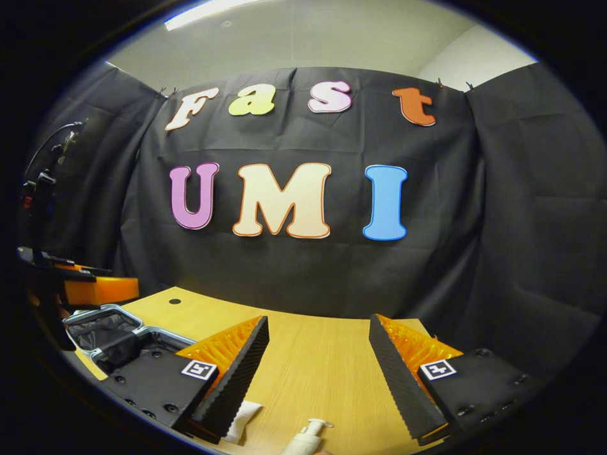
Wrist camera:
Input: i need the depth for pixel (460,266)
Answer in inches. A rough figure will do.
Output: About 26 inches.
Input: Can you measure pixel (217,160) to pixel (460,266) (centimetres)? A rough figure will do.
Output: About 116 centimetres.
